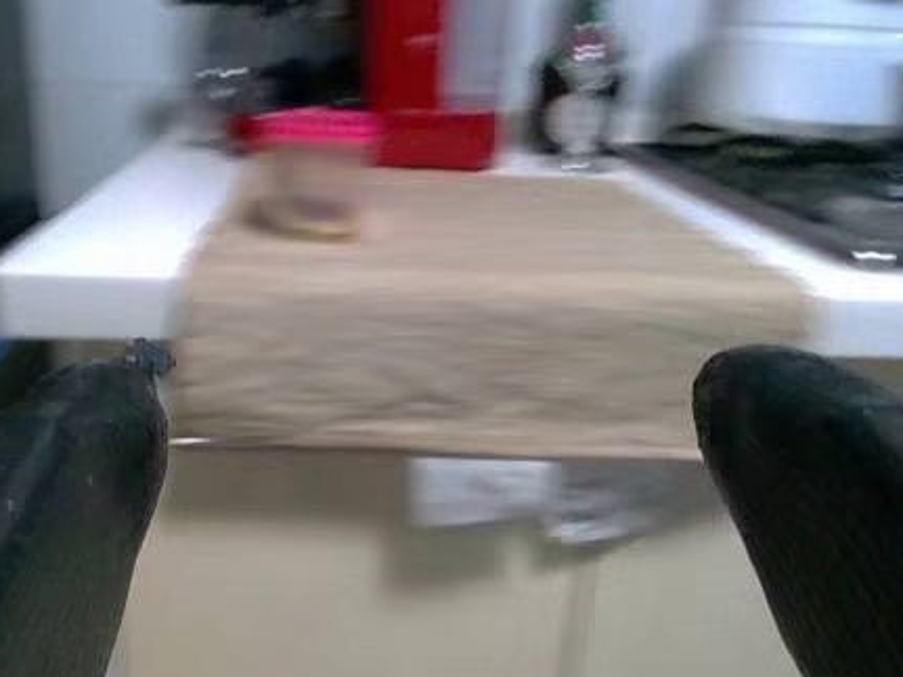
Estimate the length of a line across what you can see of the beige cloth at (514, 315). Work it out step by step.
True size ~ 32.3 cm
Opposite edges: (178, 302), (812, 328)
Apparent size = sqrt((812 - 178)**2 + (328 - 302)**2) = 635 px
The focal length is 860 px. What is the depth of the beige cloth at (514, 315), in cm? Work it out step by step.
Depth = focal length * true size / apparent size = 860 * 32.3 / 635 = 43.7 cm
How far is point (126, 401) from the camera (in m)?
0.087
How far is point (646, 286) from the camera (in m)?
0.436
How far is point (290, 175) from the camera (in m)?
0.476
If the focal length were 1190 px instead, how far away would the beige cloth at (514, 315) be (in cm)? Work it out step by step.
Depth = focal length * true size / apparent size = 1190 * 32.3 / 635 = 60.5 cm
